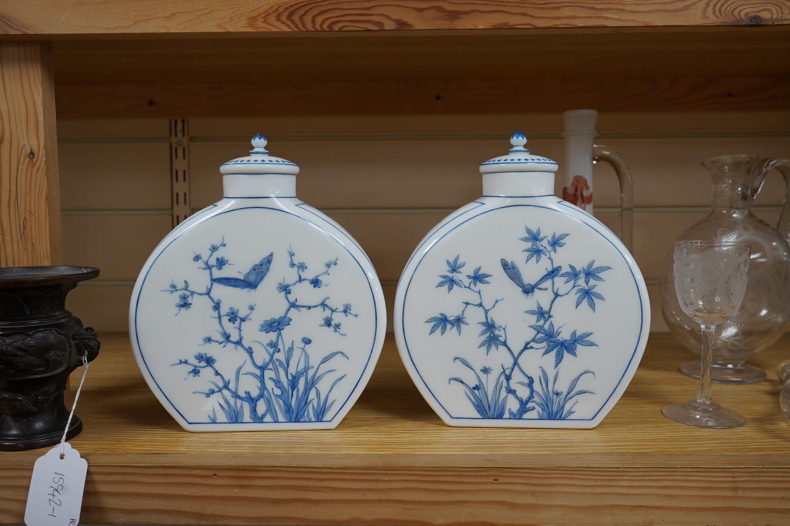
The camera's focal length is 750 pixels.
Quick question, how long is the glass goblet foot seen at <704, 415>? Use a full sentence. Judging from the image, the glass goblet foot seen at <704, 415> is about 7.1 centimeters long.
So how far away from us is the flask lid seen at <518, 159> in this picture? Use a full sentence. The depth at the flask lid seen at <518, 159> is 59.8 centimeters.
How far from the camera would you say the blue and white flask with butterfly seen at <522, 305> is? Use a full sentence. The distance from the camera to the blue and white flask with butterfly seen at <522, 305> is 59.7 centimeters.
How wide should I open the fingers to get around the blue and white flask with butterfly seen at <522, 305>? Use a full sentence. To fit around the blue and white flask with butterfly seen at <522, 305>, the fingers should spread 20.1 centimeters.
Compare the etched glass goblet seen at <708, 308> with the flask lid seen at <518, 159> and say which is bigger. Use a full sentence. In actual size, the bigger of the flask lid seen at <518, 159> and the etched glass goblet seen at <708, 308> is the etched glass goblet.
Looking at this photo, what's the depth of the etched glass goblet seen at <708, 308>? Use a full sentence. The range from the camera to the etched glass goblet seen at <708, 308> is 60.1 centimeters.
